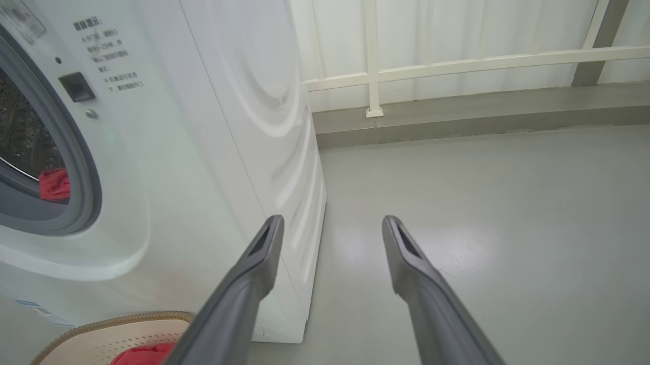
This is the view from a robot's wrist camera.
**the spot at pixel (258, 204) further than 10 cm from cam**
Yes

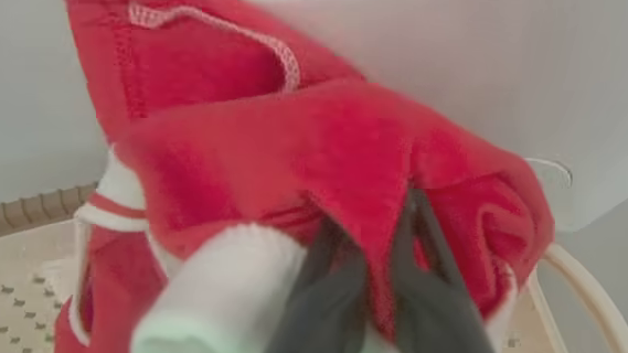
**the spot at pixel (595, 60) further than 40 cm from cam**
No

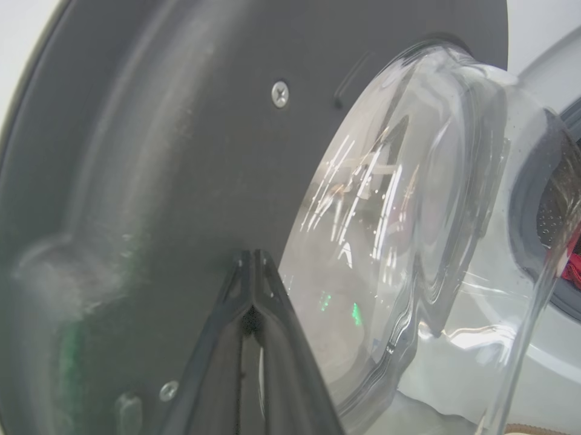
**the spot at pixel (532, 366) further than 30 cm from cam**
Yes

